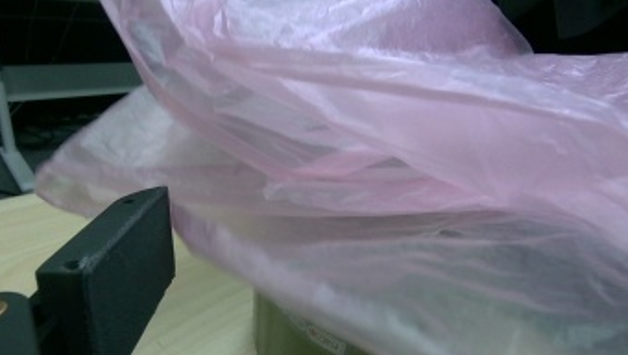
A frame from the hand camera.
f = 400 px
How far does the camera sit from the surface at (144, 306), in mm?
78 mm
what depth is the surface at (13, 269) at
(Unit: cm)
30.5 cm
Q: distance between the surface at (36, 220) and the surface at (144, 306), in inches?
14.4 in
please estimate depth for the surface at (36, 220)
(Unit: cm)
36.2 cm
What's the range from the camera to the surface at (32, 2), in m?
1.625 m
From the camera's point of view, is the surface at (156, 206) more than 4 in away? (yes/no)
no
